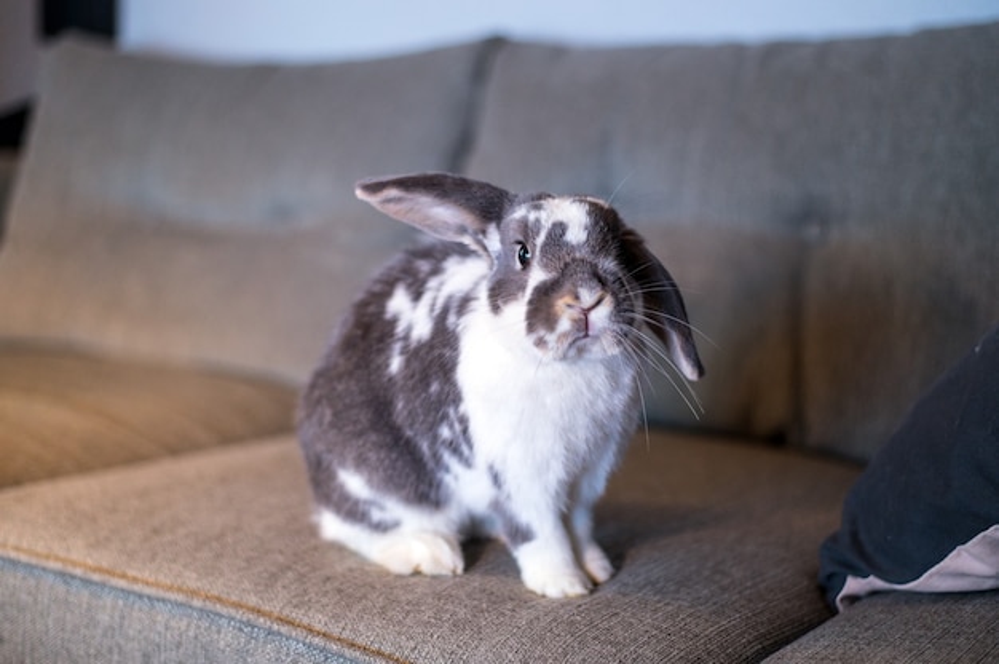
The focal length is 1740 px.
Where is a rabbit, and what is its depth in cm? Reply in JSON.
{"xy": [487, 380], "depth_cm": 119.2}
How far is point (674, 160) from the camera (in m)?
1.63
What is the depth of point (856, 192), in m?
1.54
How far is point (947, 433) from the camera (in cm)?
116.8
